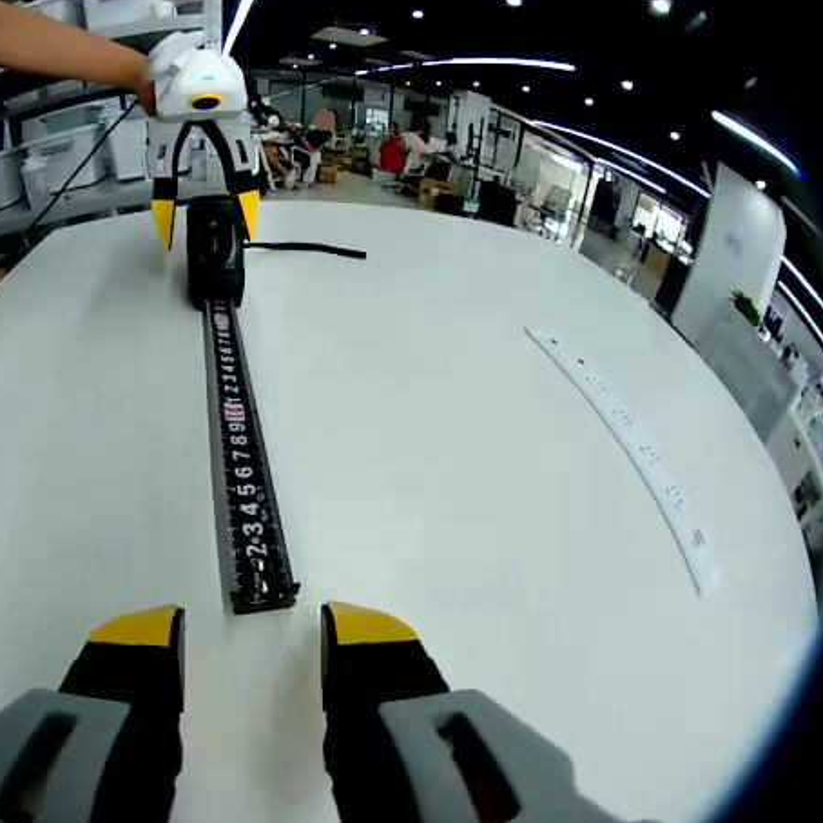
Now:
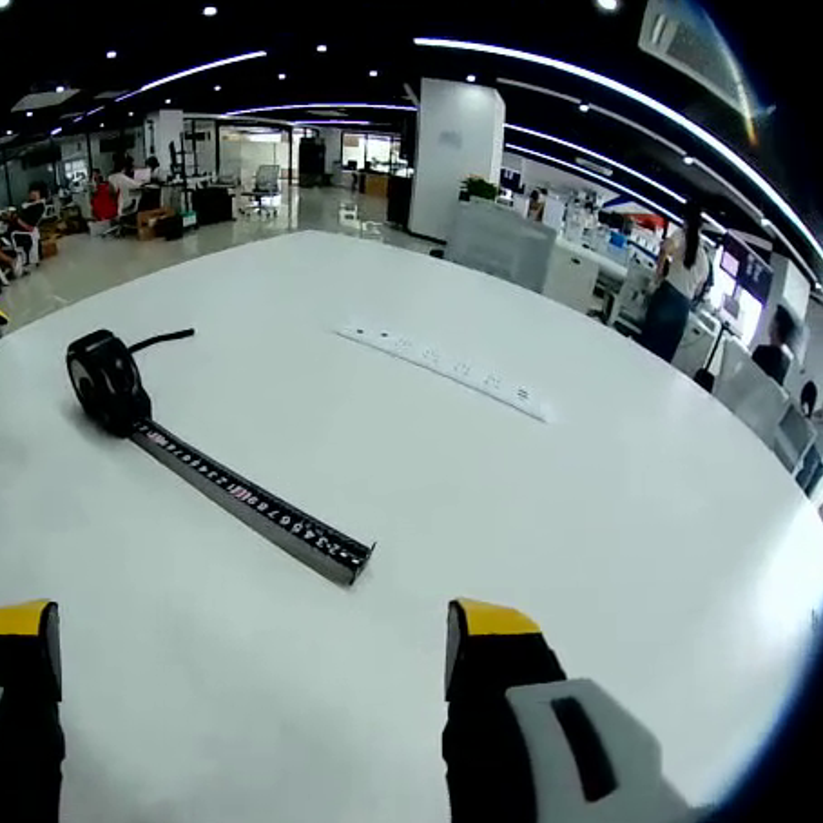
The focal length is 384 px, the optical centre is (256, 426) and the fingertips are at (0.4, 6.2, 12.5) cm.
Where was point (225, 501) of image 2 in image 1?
[213, 411]
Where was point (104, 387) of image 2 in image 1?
[197, 248]
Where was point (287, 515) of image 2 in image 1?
[251, 467]
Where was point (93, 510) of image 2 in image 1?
[116, 361]
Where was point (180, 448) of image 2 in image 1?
[231, 339]
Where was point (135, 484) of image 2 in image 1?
[167, 357]
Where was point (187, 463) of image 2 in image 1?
[220, 355]
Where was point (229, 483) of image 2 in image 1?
[236, 395]
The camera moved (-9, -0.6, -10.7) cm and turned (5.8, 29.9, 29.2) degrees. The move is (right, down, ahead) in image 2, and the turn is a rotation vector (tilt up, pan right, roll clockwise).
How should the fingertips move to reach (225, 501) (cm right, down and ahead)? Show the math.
Same point in image 1: (213, 411)
Lens distortion: small
Without the rotation = (213, 411) rotated by (-5.8, -29.9, -29.2) degrees = (-7, 538)
Shift in x = -7 - 225 = -232 px
Pixels from centre = -7 - 256 = -263 px
Depth = (focal length * move right - pixels from centre * move ahead) / shift = (384 * (-9) - (-263) * (-10.7)) / (-232) = (-3456 - 2814.1) / (-232) = -6270.1 / (-232) = 27.0 cm
Right of the camera = (x - centre x) * depth / focal length = (225 - 256) * 27.0 / 384 = -2.2 cm
Down from the camera = (y - centre y) * depth / focal length = (501 - 426) * 27.0 / 384 = 5.3 cm
From the fingertips = (right, down, depth) - fingertips = (-2.2, 5.3, 27.0) - (0.4, 6.2, 12.5) = (-2.6, -0.9, 14.5) cm
Is that point where the fingertips would close? no
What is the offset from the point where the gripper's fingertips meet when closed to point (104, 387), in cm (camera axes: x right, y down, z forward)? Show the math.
Same point in image 1: (197, 248)
Lens distortion: noticeable, but triangulation still works here
Without the rotation = (197, 248) rotated by (-5.8, -29.9, -29.2) degrees = (-138, 368)
Shift in x = -138 - 104 = -242 px
Pixels from centre = -138 - 256 = -394 px
Depth = (focal length * move right - pixels from centre * move ahead) / shift = (384 * (-9) - (-394) * (-10.7)) / (-242) = (-3456 - 4215.8) / (-242) = -7671.8 / (-242) = 31.7 cm
Right of the camera ≈ -13.4 cm
Down from the camera ≈ -3.5 cm
From the fingertips = (right, down, depth) - fingertips = (-13.4, -3.5, 31.7) - (0.4, 6.2, 12.5) = (-13.8, -9.7, 19.2) cm
Is that point where the fingertips would close? no
